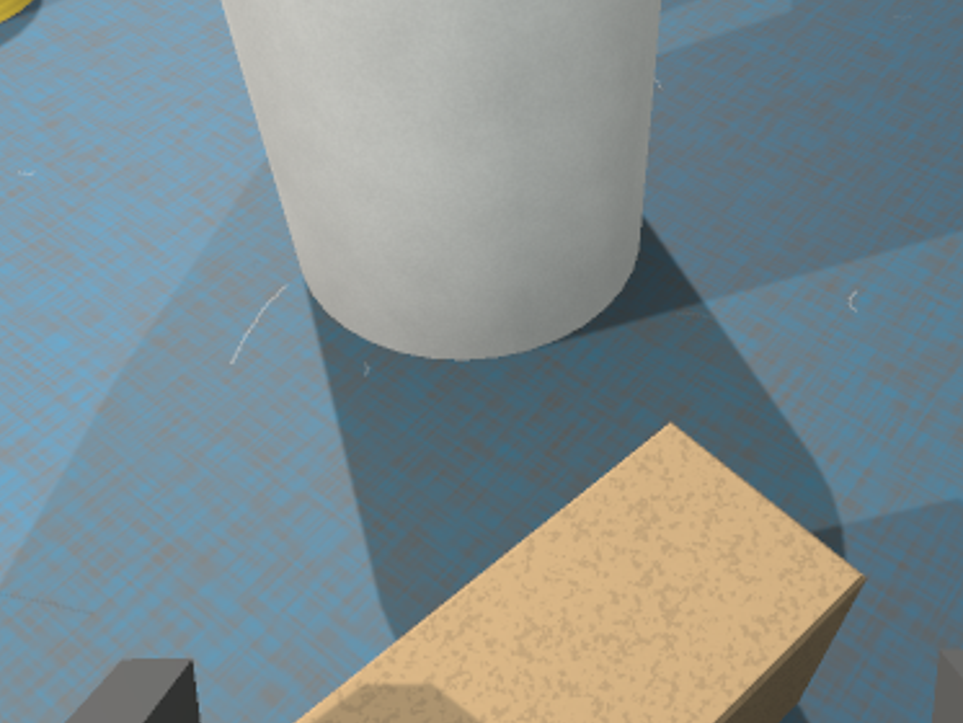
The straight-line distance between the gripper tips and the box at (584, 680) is 16 millimetres.
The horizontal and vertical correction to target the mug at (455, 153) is 20 millimetres to the left and 66 millimetres up.
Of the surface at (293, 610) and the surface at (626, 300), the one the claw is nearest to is the surface at (293, 610).
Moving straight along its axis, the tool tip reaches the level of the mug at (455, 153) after 88 millimetres.
